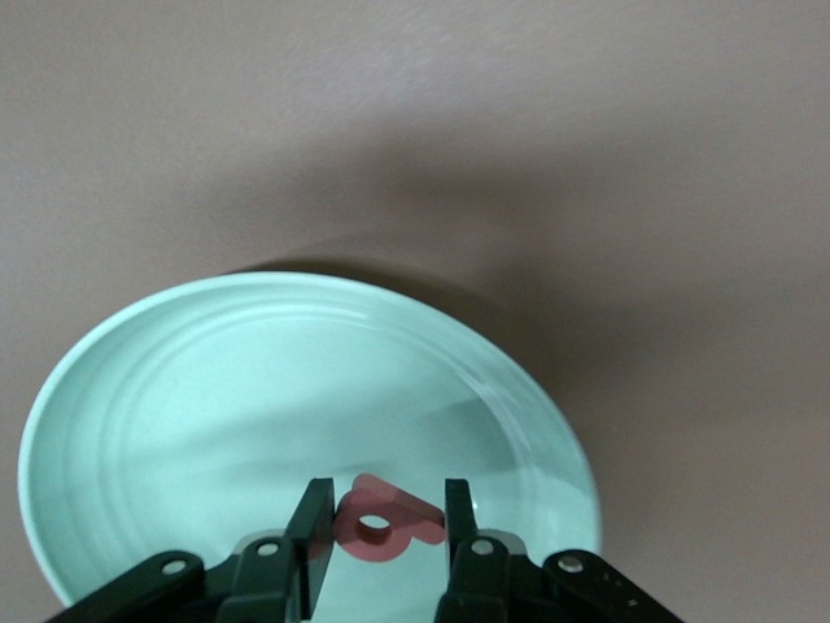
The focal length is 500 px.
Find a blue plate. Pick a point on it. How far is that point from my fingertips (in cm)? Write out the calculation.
Where the fingertips would meet: pixel (387, 507), depth ≈ 16.4 cm
Blue plate: pixel (186, 422), depth ≈ 18.0 cm
Ahead = object depth - fingertip depth = 18.0 - 16.4 = 1.6 cm
Right of the fingertips ≈ -7.3 cm
Down from the fingertips ≈ -2.4 cm
Straight-line distance = √(ahead² + right² + down²) = √(1.6² + (-7.3)² + (-2.4)²) = 7.8 cm
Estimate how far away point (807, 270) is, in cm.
16.0
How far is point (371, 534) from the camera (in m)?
0.160
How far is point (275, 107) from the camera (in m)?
0.149
